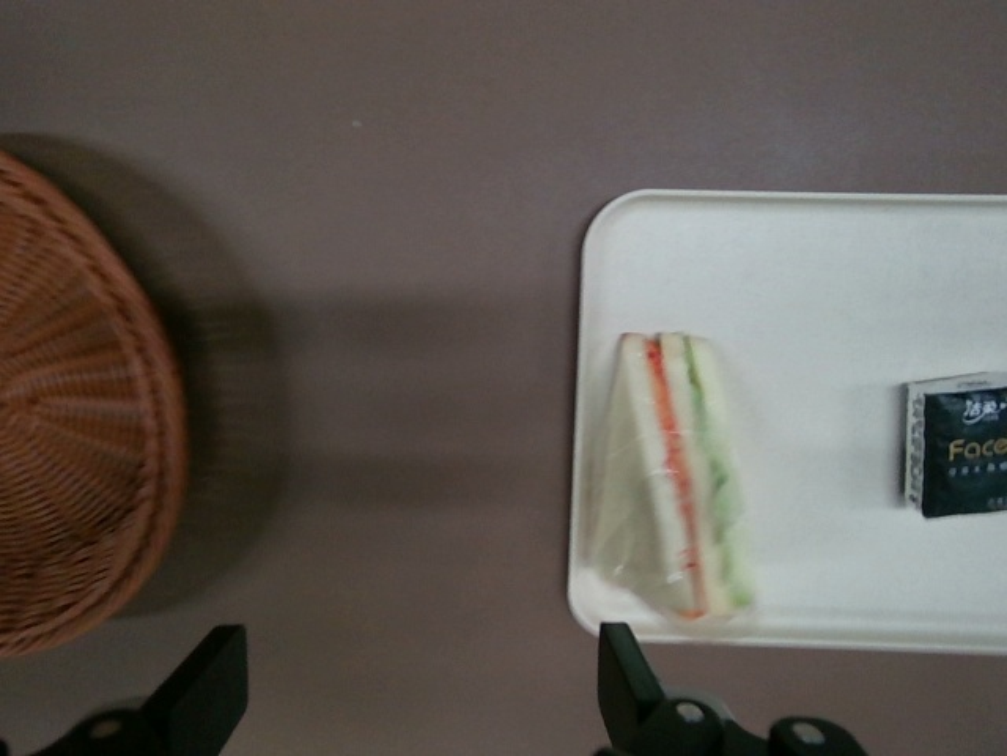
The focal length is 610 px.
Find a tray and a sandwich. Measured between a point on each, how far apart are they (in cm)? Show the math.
Tray: pixel (820, 266), depth ≈ 33.3 cm
Sandwich: pixel (678, 473), depth ≈ 30.2 cm
Difference in the image plane ≈ 13.9 cm
Depth difference = 33.3 − 30.2 = 3.1 cm
Distance = √(difference in the image plane² + depth difference²) = √(13.9² + 3.1²) = 14.2 cm
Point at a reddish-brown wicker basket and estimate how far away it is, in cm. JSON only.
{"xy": [71, 424], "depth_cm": 35.9}
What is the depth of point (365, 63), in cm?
32.1
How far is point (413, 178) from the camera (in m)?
0.333
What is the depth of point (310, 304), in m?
0.350
